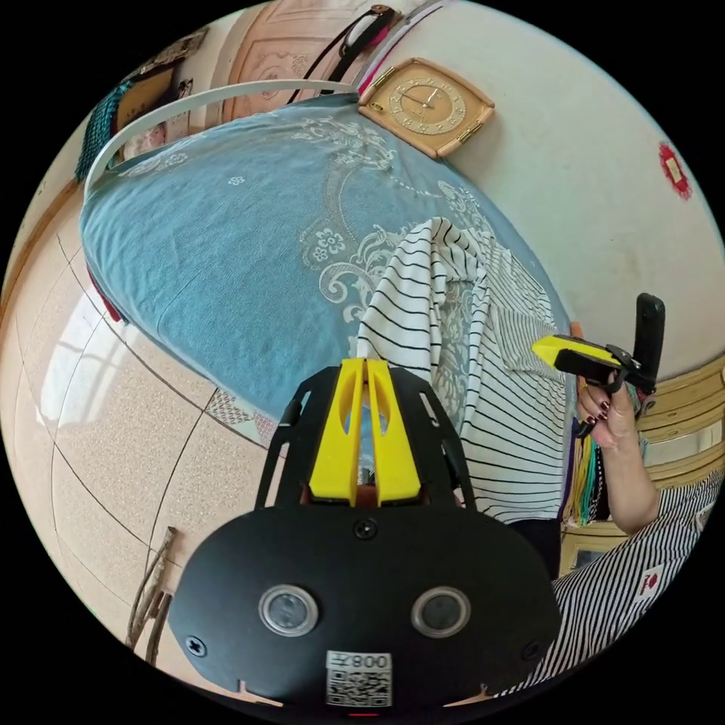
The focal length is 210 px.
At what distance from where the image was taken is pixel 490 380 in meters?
0.35

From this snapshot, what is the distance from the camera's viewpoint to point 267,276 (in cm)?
21.1

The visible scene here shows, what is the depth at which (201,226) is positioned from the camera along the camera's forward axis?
177mm

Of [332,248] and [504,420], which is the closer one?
[332,248]

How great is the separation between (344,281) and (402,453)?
9.33 inches

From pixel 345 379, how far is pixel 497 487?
1.297ft

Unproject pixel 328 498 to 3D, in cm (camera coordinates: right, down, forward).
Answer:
(-1.3, 4.2, 6.1)

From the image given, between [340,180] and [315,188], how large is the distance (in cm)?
6.9

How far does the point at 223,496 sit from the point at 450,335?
0.87m

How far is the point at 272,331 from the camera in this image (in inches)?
8.05

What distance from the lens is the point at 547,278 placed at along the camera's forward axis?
2.601 feet

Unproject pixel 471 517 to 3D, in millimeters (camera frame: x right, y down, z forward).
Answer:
(30, 43, 47)

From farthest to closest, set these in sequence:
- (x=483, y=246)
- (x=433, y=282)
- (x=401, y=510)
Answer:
1. (x=483, y=246)
2. (x=433, y=282)
3. (x=401, y=510)

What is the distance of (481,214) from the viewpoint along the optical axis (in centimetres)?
54.7

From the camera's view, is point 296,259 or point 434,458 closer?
point 434,458

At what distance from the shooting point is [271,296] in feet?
0.69

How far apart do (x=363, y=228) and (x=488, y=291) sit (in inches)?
11.09

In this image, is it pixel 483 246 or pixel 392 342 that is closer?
pixel 392 342

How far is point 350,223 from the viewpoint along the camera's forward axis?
11.11 inches

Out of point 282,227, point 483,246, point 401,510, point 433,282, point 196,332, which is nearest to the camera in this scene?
point 401,510

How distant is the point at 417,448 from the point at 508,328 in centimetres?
49.4

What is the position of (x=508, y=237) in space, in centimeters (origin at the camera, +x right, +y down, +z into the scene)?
(55.8, -51.6, 62.0)

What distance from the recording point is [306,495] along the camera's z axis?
0.198ft
